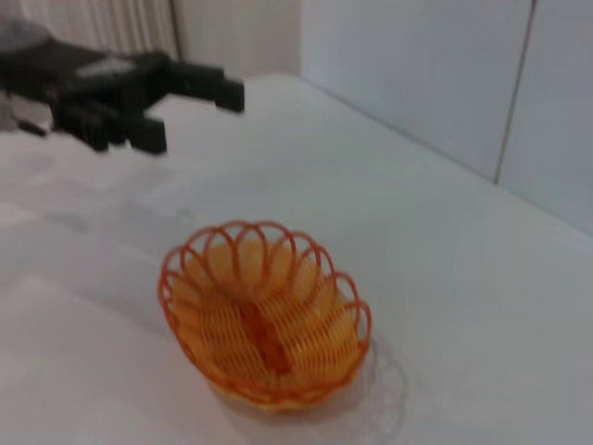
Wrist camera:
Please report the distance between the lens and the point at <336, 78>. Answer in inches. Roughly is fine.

Somewhere near 30 inches.

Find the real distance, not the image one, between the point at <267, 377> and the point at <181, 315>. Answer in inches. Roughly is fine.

About 3 inches, straight-line.

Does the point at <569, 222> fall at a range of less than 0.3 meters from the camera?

No.

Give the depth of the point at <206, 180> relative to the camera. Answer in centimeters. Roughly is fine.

59 centimeters.

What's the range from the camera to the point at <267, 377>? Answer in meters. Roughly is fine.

Approximately 0.36 meters.

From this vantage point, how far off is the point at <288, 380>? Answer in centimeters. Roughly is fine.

About 36 centimeters.

